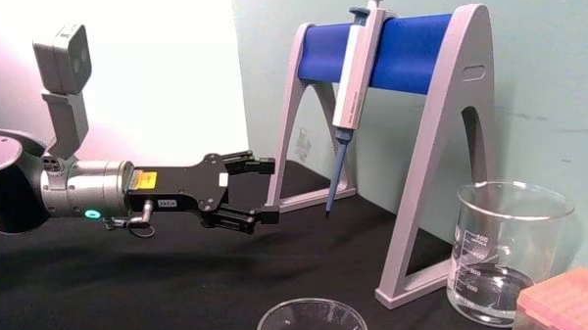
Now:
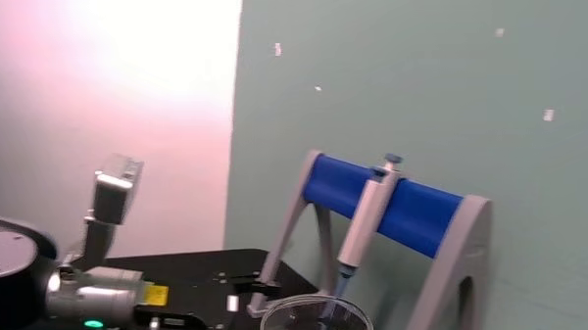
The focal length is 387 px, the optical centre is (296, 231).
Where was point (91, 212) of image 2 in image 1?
[43, 84]
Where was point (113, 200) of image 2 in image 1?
[59, 66]
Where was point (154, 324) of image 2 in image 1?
[147, 206]
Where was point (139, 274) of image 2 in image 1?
[125, 162]
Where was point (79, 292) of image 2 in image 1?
[69, 182]
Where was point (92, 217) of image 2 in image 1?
[46, 90]
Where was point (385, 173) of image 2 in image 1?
[368, 13]
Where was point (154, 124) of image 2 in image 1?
[154, 49]
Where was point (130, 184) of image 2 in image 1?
[67, 44]
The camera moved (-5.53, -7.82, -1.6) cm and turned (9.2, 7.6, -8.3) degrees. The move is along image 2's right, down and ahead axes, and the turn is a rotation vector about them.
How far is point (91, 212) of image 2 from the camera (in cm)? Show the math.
In image 1: (43, 84)
Lens distortion: small
Corrected for the turn = (43, 84) rotated by (-9.2, -7.6, 8.3) degrees = (2, 102)
Shift in y = 102 - 212 = -110 px
Pixels from centre = 102 - 231 = -129 px
Depth = (focal length · move down - pixels from centre · move ahead) / shift = (387 · (-7.82) - (-129) · (-1.6)) / (-110) = (-3026.34 - 206.4) / (-110) = -3232.74 / (-110) = 29.4 cm
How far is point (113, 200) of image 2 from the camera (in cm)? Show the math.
In image 1: (59, 66)
Lens distortion: small
Corrected for the turn = (59, 66) rotated by (-9.2, -7.6, 8.3) degrees = (24, 88)
Shift in y = 88 - 200 = -112 px
Pixels from centre = 88 - 231 = -143 px
Depth = (focal length · move down - pixels from centre · move ahead) / shift = (387 · (-7.82) - (-143) · (-1.6)) / (-112) = (-3026.34 - 228.8) / (-112) = -3255.14 / (-112) = 29.1 cm
